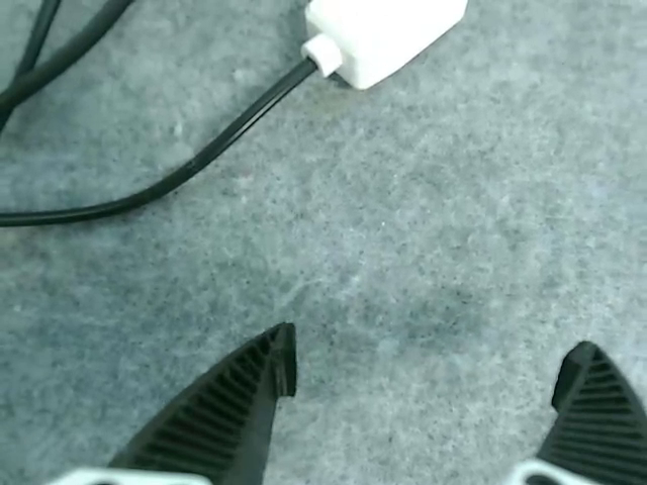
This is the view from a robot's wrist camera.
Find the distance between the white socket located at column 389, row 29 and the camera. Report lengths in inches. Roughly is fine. 5 in
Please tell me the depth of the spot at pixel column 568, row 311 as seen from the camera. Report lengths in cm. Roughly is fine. 14 cm
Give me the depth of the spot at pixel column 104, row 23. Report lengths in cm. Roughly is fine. 15 cm
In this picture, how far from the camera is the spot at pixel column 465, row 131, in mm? 151 mm
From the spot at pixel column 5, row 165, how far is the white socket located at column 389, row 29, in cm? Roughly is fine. 12 cm
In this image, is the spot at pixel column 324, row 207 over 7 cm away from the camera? yep
